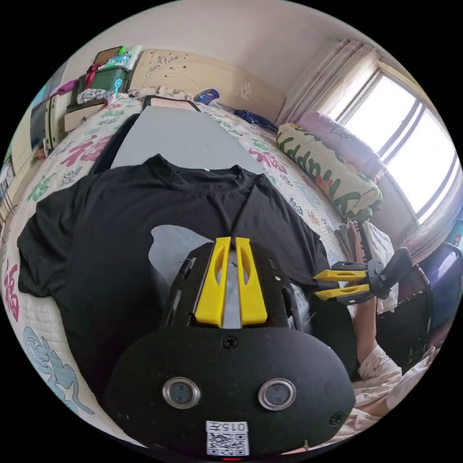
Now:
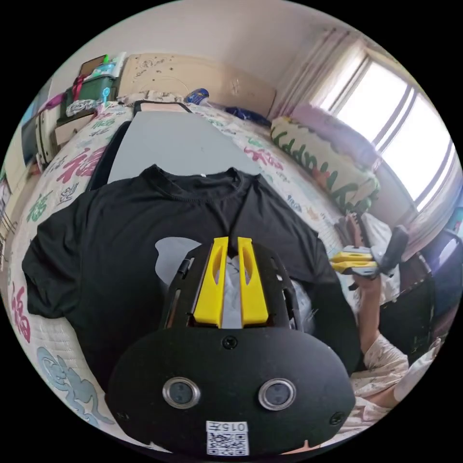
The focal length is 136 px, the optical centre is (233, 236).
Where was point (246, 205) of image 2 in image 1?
[249, 202]
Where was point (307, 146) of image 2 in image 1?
[312, 153]
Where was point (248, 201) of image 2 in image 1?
[250, 199]
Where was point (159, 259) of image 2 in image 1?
[153, 245]
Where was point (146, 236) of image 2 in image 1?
[143, 222]
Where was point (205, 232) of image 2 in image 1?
[203, 223]
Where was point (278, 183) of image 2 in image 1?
[280, 184]
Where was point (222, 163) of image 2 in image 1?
[226, 161]
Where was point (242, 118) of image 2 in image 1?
[249, 122]
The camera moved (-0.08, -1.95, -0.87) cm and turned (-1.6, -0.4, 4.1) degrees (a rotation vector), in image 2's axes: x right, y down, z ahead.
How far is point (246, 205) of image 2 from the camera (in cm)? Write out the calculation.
In image 1: (249, 202)
Lens distortion: small
With the camera's turn undone = (249, 202) rotated by (1.6, 0.4, -4.1) degrees = (247, 197)
Shift in y = 197 - 205 = -8 px, too small to triangulate
Depth: about 35.0 cm
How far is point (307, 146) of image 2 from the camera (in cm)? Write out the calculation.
In image 1: (312, 153)
Lens distortion: too large to triangulate
Depth: about 85.8 cm
